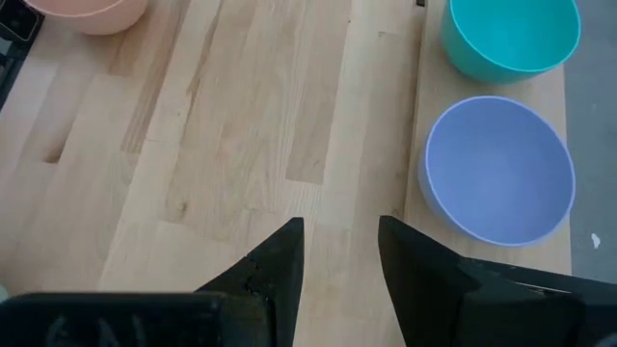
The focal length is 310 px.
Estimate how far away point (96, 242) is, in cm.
36.2
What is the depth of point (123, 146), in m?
0.393
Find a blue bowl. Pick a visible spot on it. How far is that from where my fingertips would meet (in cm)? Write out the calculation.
Where the fingertips would meet: pixel (340, 229), depth ≈ 10.9 cm
Blue bowl: pixel (496, 177), depth ≈ 34.9 cm
Forward = object depth − fingertip depth = 34.9 − 10.9 = 24.0 cm
Right of the fingertips ≈ 19.9 cm
Down from the fingertips ≈ -1.7 cm
Total distance = √(forward² + right² + down²) = √(24.0² + 19.9² + (-1.7)²) = 31.2 cm
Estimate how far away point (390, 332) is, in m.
0.361
